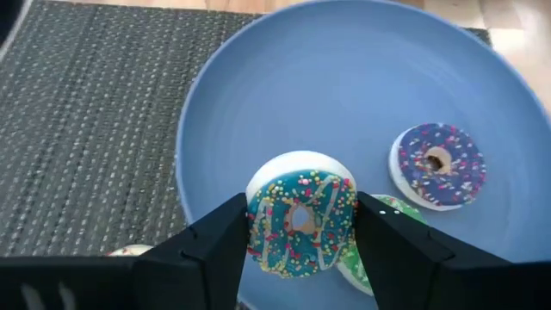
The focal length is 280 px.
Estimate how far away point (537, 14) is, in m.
0.202
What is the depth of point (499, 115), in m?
0.154
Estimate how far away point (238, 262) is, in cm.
8.7
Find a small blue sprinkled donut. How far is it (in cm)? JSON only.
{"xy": [436, 166], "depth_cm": 14.2}
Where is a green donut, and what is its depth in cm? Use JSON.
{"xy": [349, 266], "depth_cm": 12.4}
